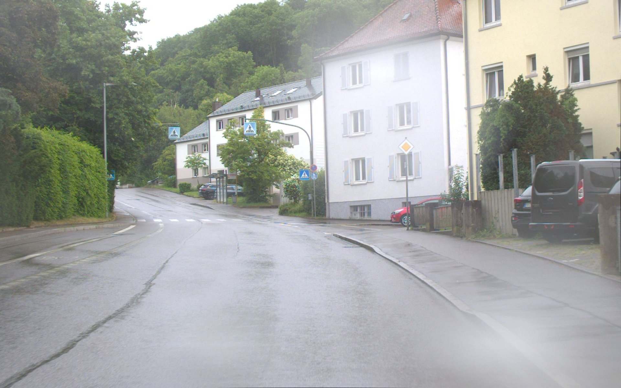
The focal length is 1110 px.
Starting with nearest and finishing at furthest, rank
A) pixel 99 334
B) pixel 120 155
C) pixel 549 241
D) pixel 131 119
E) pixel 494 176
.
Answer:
pixel 99 334
pixel 549 241
pixel 494 176
pixel 131 119
pixel 120 155

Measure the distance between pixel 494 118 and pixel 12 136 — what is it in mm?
17258

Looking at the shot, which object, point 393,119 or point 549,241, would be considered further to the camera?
point 393,119

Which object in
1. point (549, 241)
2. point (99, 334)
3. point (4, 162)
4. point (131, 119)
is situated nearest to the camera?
point (99, 334)

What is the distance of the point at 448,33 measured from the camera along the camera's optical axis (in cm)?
5850

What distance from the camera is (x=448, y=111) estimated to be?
58683 millimetres

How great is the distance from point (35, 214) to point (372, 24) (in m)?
28.4

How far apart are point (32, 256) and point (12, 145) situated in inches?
675

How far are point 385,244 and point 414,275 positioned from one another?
9.14 metres

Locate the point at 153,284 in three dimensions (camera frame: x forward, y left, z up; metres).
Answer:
(17.93, 2.50, -1.51)

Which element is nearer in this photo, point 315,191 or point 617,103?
point 617,103

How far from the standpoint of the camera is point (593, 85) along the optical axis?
35980 mm

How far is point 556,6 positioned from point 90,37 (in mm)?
34299

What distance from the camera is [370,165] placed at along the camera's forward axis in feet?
208

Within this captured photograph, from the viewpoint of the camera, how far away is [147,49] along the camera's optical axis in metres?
66.9

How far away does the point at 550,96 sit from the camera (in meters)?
33.2

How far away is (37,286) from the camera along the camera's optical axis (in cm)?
1699

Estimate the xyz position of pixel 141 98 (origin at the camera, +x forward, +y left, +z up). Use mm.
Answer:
(66538, 10039, 5458)

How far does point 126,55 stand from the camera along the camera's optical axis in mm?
65607

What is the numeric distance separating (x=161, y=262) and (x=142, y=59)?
46114 millimetres

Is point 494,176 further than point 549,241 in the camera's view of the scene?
Yes

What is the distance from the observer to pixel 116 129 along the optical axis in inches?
2595

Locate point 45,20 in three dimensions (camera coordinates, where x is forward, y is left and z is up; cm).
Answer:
(4102, 973, 622)
